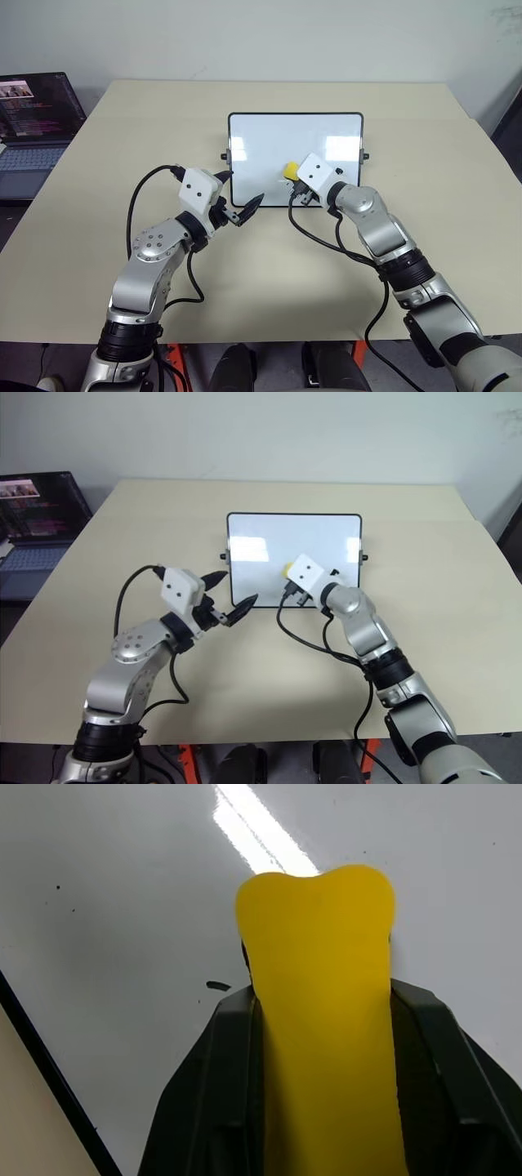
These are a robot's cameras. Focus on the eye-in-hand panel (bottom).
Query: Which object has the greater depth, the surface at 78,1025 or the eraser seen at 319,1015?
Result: the surface at 78,1025
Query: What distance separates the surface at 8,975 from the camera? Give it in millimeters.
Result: 124 millimeters
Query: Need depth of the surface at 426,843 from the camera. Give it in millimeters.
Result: 118 millimeters
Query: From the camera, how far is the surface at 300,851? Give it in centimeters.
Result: 12.1 centimeters
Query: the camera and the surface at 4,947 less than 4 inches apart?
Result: no
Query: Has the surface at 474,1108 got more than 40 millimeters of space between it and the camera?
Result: yes
